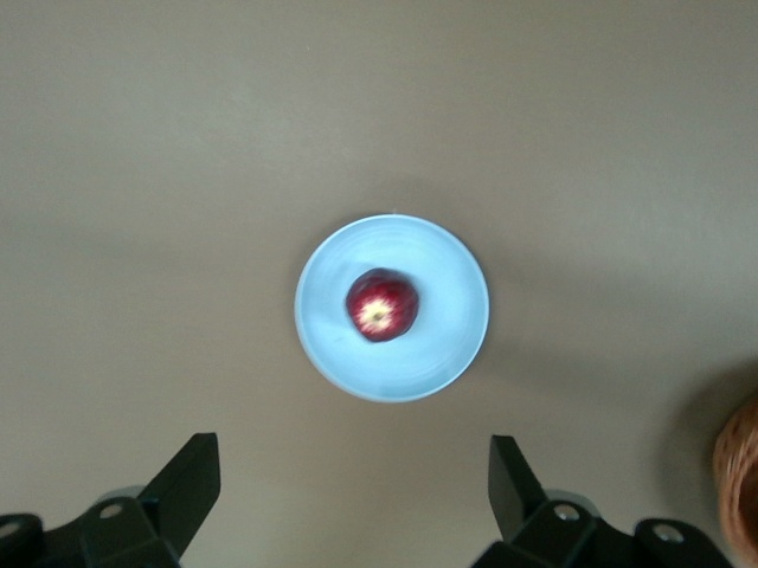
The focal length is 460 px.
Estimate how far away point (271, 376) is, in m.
0.524
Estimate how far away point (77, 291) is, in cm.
51.5
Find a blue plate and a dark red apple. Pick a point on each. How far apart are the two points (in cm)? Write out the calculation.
Blue plate: at (406, 367), depth ≈ 50.1 cm
Dark red apple: at (383, 298), depth ≈ 41.5 cm
Offset across the image ≈ 8.1 cm
Depth offset = 50.1 - 41.5 = 8.6 cm
Distance = √(offset across the image² + depth offset²) = √(8.1² + 8.6²) = 11.8 cm
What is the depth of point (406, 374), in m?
0.500
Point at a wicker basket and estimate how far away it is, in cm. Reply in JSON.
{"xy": [736, 454], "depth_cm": 45.1}
